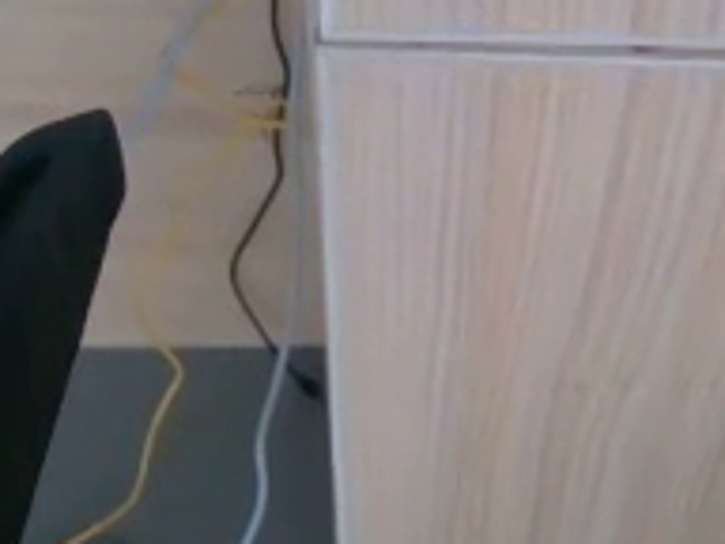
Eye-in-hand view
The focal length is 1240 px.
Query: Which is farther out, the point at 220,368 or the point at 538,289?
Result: The point at 220,368.
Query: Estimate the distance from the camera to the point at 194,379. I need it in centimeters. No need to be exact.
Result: Around 121 cm.
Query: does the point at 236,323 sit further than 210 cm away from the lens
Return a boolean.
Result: False
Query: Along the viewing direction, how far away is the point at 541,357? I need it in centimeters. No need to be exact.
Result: Around 50 cm.
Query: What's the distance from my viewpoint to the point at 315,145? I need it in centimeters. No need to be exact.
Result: Around 41 cm.
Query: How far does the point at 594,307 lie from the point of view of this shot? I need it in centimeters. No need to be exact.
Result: Around 48 cm.
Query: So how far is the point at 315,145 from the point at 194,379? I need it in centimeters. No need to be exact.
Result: Around 82 cm.
